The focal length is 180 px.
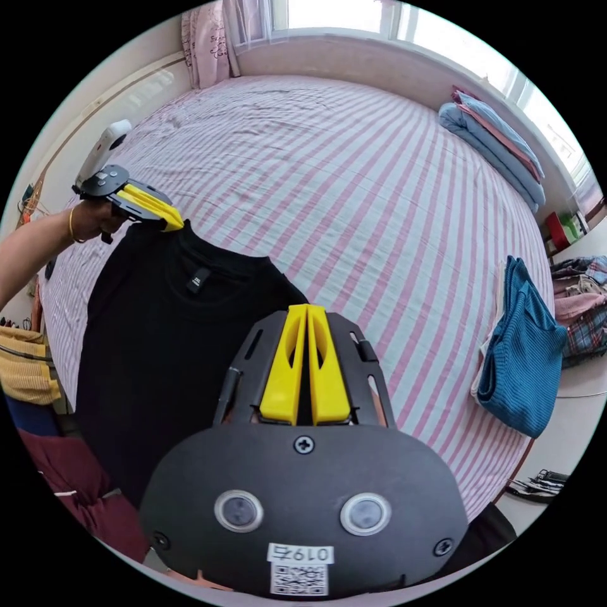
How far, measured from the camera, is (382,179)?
0.342 meters

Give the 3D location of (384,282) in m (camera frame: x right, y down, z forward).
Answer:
(0.136, -0.043, 0.289)

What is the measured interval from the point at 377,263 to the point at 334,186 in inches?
7.86

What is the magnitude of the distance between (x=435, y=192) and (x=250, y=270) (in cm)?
50.8

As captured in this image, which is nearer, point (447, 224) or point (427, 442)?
point (427, 442)

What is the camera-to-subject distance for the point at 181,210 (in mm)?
337

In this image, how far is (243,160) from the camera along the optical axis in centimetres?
36.2

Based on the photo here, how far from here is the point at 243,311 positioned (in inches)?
10.77

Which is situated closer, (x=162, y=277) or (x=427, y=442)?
(x=427, y=442)

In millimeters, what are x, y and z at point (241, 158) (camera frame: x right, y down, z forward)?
(-177, -410, 365)

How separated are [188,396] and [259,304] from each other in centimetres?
20.8

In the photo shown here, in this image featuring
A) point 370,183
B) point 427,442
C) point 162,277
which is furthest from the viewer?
point 370,183

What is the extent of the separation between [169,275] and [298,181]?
0.342m

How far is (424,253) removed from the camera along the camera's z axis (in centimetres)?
30.1

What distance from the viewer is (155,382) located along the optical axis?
248 millimetres

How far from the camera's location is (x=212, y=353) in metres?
0.262

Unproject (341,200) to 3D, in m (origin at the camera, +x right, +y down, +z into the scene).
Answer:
(0.072, -0.221, 0.325)

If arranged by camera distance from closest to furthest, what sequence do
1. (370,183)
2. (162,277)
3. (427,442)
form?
1. (427,442)
2. (162,277)
3. (370,183)

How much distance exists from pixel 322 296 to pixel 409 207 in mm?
296

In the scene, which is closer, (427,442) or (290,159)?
(427,442)

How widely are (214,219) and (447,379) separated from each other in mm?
561

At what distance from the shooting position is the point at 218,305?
278 millimetres

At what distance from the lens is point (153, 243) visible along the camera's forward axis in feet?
0.989
